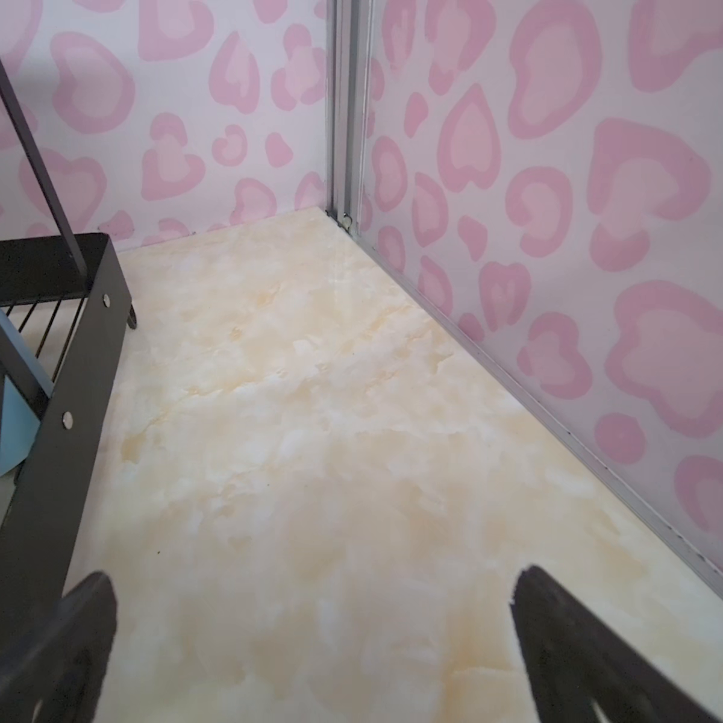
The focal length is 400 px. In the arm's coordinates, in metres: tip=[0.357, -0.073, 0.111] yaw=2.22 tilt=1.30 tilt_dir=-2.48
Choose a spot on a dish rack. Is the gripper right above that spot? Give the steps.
Dish rack: pixel (47, 406)
Where the gripper would land: (322, 699)
Error right in the picture: about -0.120 m
Error up in the picture: about 0.085 m
Picture right, in the arm's axes = (cos(yaw), sin(yaw)) = (cos(2.22), sin(2.22)) = (-0.605, 0.797)
Picture up, in the arm's axes = (-sin(yaw), cos(yaw)) = (-0.797, -0.605)
Move = error right * picture right + error up * picture up = -0.120 * (-0.605, 0.797) + 0.085 * (-0.797, -0.605) = (0.005, -0.147) m
Goal = tip + move = (0.357, -0.073) + (0.005, -0.147) = (0.362, -0.220) m
Length of the move = sqrt(0.005^2 + (-0.147)^2) = 0.147 m
Lined up (within 0.02 m)? 0.147 >= 0.02, so no
